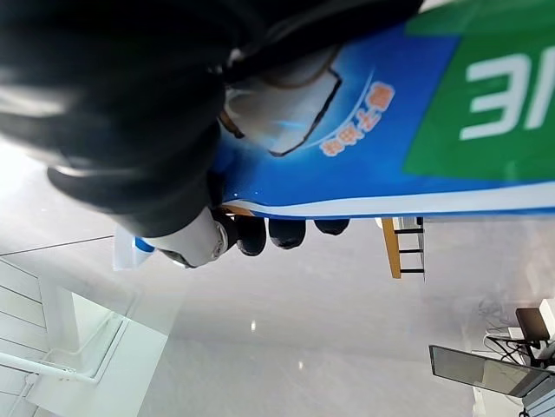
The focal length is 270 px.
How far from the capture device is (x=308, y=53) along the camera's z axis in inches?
2.96

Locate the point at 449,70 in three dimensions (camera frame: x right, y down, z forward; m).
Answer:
(0.043, -0.035, 0.064)

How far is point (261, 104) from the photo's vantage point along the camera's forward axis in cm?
9.2

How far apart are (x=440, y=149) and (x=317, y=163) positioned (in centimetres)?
4.0

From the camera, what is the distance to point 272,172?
0.384ft

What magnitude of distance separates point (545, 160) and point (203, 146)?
0.09 metres

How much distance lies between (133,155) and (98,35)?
0.02 m

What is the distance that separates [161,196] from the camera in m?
0.08

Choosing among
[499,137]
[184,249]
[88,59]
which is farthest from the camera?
[184,249]

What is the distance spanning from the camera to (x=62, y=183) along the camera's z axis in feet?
0.22

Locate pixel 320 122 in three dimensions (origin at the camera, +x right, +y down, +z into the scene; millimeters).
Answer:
(21, -37, 103)

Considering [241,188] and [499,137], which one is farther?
[241,188]

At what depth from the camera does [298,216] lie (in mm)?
120

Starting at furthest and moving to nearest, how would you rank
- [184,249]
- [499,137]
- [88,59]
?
[184,249] → [499,137] → [88,59]

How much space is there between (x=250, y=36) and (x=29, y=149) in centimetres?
5.7

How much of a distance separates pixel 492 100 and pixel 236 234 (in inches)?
4.01

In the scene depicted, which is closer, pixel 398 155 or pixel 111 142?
pixel 111 142

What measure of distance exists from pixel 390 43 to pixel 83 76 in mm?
64

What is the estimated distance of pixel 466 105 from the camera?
2.90 inches

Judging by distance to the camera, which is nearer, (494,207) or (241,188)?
(494,207)

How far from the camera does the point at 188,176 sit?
80 mm

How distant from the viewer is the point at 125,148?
0.06 m

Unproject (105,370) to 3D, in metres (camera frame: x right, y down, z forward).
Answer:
(-0.875, 0.821, 1.516)
